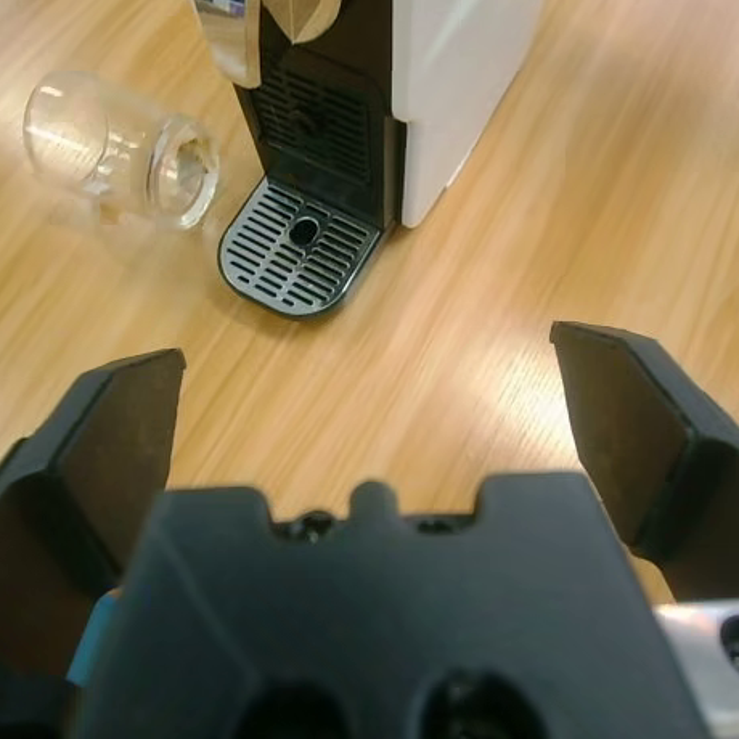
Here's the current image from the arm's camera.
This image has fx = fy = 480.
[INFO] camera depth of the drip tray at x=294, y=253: 11.1 in
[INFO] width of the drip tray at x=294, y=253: 3.2 in
